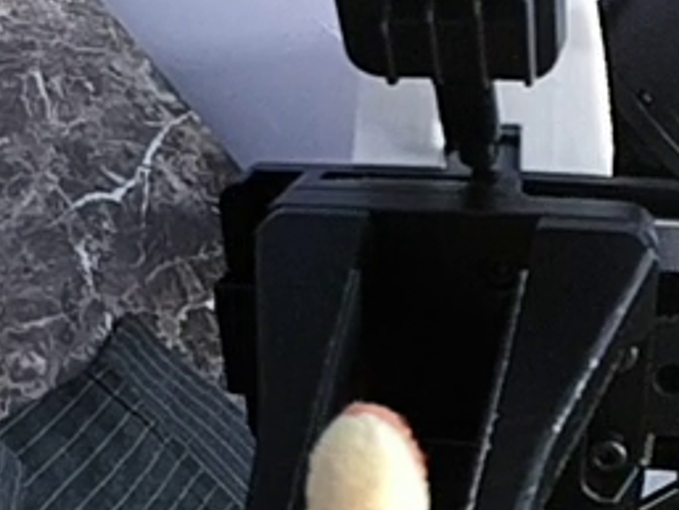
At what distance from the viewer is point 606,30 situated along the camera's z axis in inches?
8.60

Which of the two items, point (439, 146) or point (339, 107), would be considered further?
point (339, 107)

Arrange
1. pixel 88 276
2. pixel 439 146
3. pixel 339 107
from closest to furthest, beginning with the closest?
pixel 439 146 → pixel 88 276 → pixel 339 107

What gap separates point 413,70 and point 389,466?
78mm

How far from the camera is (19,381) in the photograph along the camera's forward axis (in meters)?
0.38

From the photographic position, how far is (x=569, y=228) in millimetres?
145

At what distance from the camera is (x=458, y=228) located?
0.15m

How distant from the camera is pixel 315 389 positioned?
130 mm

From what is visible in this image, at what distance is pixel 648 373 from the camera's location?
0.543 ft

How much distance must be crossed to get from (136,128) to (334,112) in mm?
172

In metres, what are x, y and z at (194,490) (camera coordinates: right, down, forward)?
(-0.069, 0.110, 0.415)

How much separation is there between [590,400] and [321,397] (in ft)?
0.13

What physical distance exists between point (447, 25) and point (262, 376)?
0.199 ft

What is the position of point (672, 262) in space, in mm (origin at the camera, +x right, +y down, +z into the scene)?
(62, 1, 163)

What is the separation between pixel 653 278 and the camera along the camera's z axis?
0.14 metres

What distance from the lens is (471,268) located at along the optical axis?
152 mm

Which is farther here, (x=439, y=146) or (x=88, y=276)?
(x=88, y=276)

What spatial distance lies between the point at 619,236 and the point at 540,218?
0.01m

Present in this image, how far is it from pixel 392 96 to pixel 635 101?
74 mm

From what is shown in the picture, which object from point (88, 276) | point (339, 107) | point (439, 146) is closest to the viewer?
point (439, 146)

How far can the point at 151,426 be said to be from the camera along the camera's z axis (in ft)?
1.36

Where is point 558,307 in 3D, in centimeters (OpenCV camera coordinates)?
(3.3, 0.8, 13.4)
